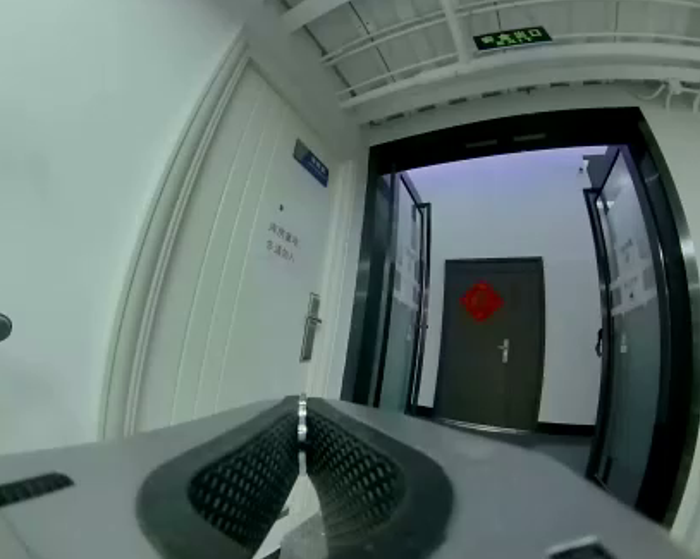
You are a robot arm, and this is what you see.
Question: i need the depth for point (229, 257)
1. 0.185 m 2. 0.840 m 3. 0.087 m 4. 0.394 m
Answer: 2. 0.840 m

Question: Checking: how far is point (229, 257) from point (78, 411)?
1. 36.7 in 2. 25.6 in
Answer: 2. 25.6 in

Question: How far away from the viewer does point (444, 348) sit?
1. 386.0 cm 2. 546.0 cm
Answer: 1. 386.0 cm

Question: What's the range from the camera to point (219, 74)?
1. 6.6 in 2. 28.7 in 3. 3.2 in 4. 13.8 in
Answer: 2. 28.7 in

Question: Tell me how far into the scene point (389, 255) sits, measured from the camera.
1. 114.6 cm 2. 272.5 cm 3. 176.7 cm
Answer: 3. 176.7 cm

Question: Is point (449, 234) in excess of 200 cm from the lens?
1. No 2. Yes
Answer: 2. Yes

